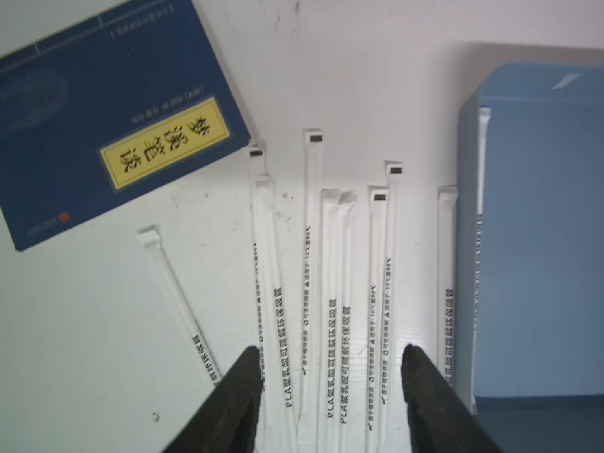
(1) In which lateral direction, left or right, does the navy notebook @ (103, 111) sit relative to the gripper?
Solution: From the hand's current position, the navy notebook @ (103, 111) is to the left.
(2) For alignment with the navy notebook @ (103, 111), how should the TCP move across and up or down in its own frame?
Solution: The in-plane displacement from the gripper axis to the navy notebook @ (103, 111) amounts to 17.4 centimeters left and 5.5 centimeters up.
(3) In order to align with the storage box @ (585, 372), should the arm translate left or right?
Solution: Relative to the gripper, the storage box @ (585, 372) is on the right.
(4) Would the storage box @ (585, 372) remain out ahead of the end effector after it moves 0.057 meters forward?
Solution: yes
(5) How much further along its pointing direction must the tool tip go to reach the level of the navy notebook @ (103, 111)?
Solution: The remaining forward travel before the fingers are even with the navy notebook @ (103, 111) is 14.8 centimeters.
